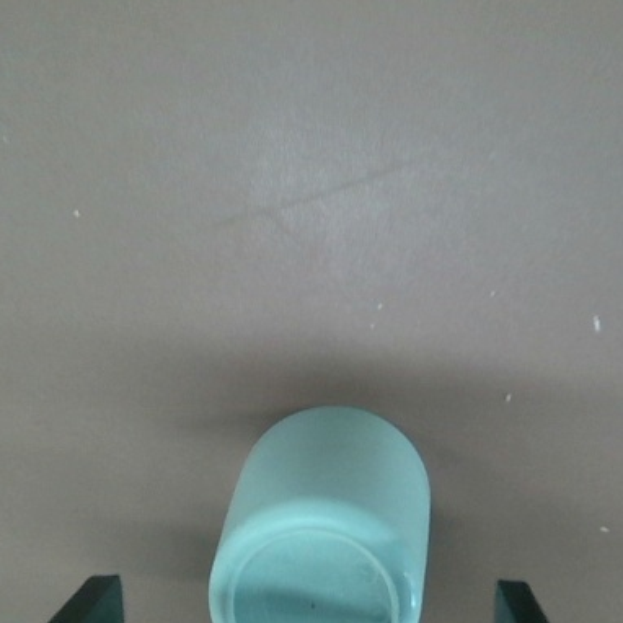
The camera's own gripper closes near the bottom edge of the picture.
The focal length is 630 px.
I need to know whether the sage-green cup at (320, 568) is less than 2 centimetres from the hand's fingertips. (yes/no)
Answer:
yes
